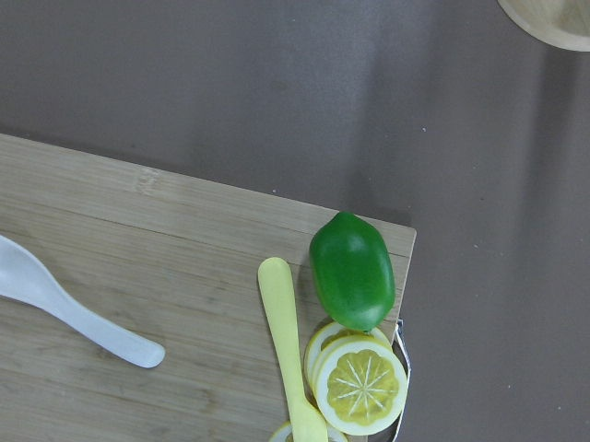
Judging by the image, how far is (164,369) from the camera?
0.283m

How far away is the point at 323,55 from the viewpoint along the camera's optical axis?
0.311 m

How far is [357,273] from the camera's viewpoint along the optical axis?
24.4 cm

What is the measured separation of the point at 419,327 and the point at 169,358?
174 millimetres

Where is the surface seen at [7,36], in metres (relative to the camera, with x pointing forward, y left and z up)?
(0.308, 0.210, 0.133)

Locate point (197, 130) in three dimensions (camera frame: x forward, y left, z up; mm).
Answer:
(307, 71, 65)

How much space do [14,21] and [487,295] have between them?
1.294 ft

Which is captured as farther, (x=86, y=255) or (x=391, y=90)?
(x=391, y=90)

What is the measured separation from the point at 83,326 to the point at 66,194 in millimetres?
89

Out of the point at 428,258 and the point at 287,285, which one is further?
the point at 428,258

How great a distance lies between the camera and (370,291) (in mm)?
244

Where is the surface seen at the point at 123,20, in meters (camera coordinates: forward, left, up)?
(0.310, 0.126, 0.145)

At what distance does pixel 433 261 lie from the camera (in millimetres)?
304

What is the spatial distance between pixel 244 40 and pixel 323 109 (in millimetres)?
77

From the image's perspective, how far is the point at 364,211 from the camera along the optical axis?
305mm

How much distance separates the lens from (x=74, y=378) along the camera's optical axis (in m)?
0.283

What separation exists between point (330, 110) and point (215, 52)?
3.70 inches

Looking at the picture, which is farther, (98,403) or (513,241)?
(513,241)

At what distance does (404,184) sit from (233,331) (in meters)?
0.157

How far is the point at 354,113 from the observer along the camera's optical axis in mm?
309

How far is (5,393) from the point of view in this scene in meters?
0.282
